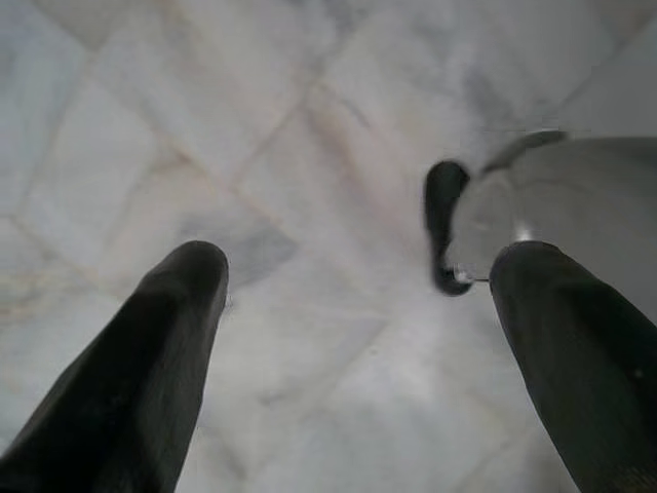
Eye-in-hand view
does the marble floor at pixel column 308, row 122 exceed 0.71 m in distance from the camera nope
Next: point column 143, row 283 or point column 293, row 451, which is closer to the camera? point column 143, row 283
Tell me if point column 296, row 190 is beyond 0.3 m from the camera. yep
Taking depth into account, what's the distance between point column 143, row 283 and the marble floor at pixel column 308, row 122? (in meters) 0.520 m
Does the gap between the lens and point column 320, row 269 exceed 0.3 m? yep
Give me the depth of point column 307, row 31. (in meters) 0.544 m
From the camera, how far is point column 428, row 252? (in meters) 0.592 m
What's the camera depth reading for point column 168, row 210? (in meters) 0.597 m
